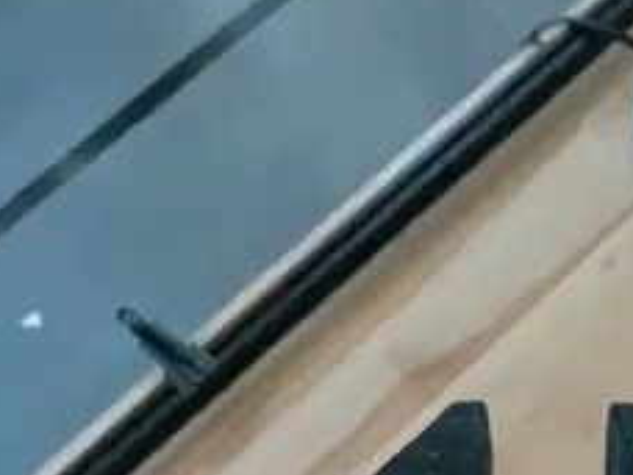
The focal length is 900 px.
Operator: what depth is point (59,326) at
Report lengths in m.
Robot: 1.83 metres
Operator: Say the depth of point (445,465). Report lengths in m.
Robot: 0.08 metres
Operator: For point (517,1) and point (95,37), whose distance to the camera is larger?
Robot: point (95,37)
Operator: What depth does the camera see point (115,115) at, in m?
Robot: 2.11 metres
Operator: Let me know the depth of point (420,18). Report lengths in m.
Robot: 1.91 metres
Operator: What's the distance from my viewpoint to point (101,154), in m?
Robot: 2.06 metres
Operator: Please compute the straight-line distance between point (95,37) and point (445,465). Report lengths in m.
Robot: 2.32 metres
